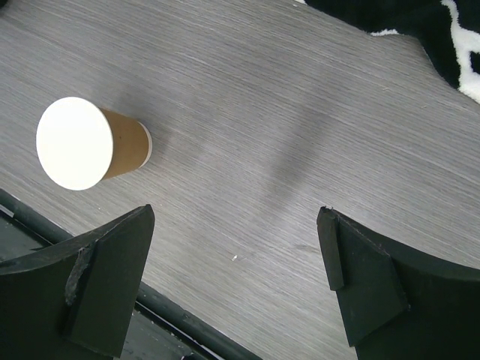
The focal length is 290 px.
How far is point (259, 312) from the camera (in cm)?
34.3
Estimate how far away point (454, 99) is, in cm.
27.2
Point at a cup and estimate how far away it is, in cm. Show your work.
Location: (88, 144)
Edge pixels: (74, 190), (106, 109)
Span in pixels = sqrt((106 - 74)^2 + (190 - 109)^2) = 87 px
Actual span ≈ 8.3 cm
Depth = focal length * actual span / span in pixels = 290 * 8.3 / 87 = 27.7 cm
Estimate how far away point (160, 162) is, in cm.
35.7
